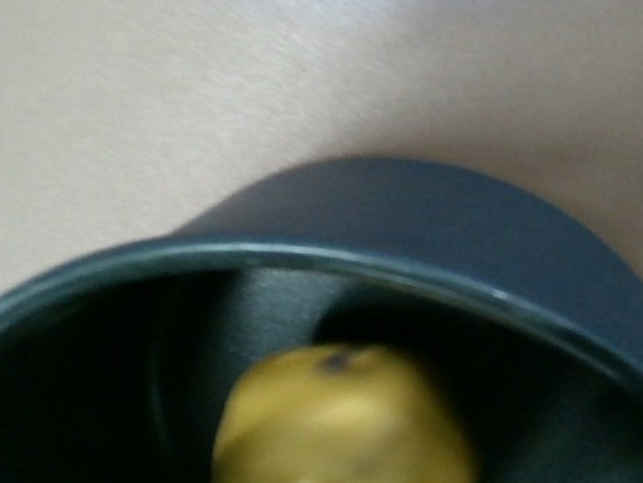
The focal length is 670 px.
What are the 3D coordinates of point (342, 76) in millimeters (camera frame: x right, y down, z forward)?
(5, -39, 163)

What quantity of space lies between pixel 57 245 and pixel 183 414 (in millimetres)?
61

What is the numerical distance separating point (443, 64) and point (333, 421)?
0.084 m

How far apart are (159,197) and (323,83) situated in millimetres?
56

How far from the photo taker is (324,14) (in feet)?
0.526

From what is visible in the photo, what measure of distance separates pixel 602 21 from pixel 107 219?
0.138 m

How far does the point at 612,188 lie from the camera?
5.93 inches

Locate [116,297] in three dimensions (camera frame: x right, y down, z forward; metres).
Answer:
(-0.050, 0.014, 0.171)

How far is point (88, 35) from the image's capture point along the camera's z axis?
180mm

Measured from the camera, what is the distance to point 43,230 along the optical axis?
0.203 m

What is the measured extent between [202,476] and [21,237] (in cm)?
8.9

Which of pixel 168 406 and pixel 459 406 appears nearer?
pixel 459 406

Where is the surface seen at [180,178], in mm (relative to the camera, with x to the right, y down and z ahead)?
(-37, -16, 185)

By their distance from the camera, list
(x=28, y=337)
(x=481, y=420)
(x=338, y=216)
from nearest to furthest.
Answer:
(x=338, y=216)
(x=28, y=337)
(x=481, y=420)

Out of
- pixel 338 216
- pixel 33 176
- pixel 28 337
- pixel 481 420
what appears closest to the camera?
pixel 338 216

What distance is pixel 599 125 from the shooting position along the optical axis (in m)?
0.148

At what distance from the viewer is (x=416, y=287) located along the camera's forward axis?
0.085 meters

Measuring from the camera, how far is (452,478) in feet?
0.469

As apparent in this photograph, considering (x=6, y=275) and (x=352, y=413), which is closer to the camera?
(x=352, y=413)

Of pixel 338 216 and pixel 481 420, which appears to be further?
pixel 481 420

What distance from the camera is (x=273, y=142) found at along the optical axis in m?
0.173

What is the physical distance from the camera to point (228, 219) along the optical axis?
13.7 centimetres

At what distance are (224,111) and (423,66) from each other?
0.170 ft
